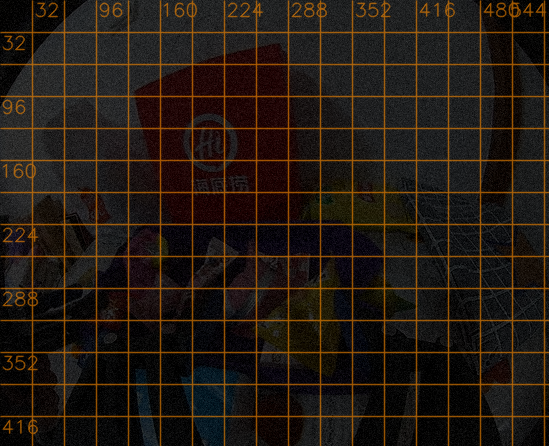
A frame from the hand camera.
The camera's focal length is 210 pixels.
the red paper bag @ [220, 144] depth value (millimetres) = 254
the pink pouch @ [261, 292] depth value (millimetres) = 171
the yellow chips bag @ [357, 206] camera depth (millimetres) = 303
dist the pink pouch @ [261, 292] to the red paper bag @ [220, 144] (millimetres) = 195
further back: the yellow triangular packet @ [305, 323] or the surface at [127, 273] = surface at [127, 273]
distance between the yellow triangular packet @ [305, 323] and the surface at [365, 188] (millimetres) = 267
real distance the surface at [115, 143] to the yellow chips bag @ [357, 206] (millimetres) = 426
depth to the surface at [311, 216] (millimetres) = 310
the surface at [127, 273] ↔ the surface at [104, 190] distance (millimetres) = 170
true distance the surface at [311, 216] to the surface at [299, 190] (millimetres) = 41
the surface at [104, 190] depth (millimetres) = 271
